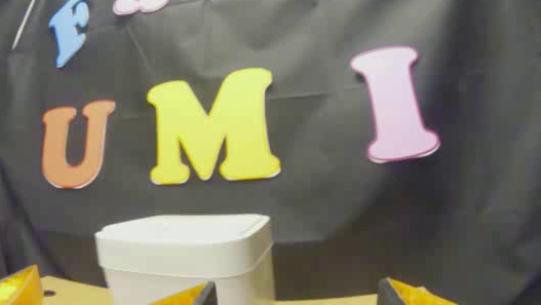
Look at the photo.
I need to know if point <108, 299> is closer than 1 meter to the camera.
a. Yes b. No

a

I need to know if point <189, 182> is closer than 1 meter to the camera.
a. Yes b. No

a

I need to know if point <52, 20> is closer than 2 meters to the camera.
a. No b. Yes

b

